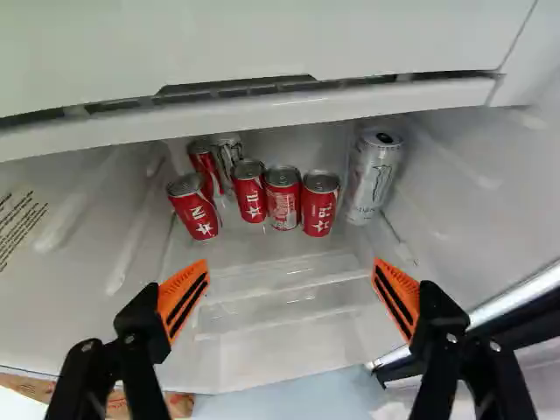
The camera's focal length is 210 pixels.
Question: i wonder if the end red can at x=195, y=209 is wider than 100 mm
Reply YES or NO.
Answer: NO

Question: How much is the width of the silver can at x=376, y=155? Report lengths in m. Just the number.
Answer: 0.063

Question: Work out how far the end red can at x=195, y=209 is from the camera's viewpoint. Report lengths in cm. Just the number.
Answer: 31.0

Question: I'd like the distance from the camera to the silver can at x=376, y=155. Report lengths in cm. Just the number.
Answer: 27.4

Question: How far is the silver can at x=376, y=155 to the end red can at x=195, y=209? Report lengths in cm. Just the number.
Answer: 26.6

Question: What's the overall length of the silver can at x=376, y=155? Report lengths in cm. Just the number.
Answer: 15.7

